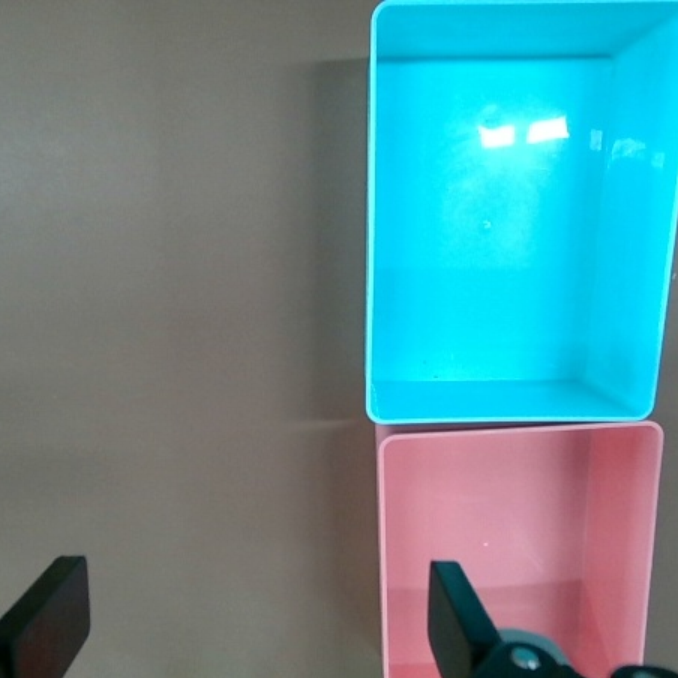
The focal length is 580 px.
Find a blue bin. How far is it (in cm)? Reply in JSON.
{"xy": [530, 120], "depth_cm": 52.6}
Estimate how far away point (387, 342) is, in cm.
57.1
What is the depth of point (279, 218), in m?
0.544
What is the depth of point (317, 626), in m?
0.638
